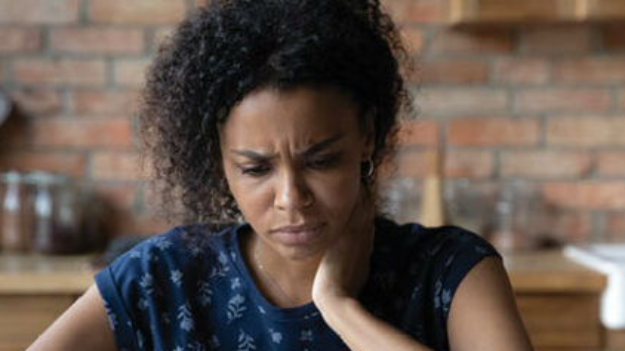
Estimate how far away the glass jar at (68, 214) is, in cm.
232.6
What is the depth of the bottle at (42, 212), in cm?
232.8
